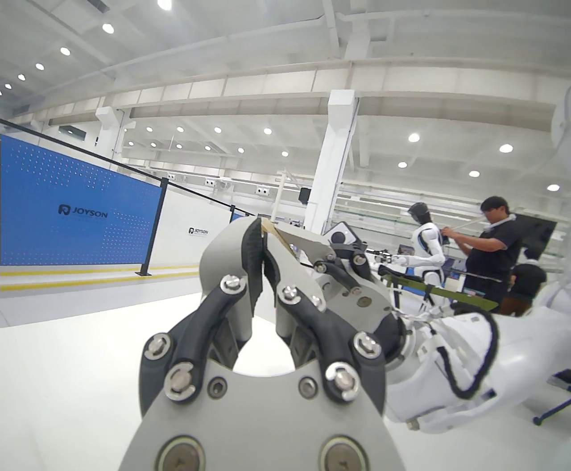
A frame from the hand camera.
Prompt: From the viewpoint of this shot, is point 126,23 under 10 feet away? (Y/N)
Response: N

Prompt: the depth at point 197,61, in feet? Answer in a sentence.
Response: In this image, the depth of point 197,61 is roughly 22.2 feet.

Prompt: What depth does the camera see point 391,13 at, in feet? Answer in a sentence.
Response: Point 391,13 appears at a camera distance of 13.7 feet.

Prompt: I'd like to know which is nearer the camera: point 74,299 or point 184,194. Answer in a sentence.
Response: In this photo, of point 74,299 and point 184,194, the one closer to the camera is point 74,299.

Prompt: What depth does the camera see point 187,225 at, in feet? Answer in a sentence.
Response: Along the camera's viewing axis, point 187,225 is 9.6 feet out.

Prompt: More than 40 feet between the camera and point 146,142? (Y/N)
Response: N

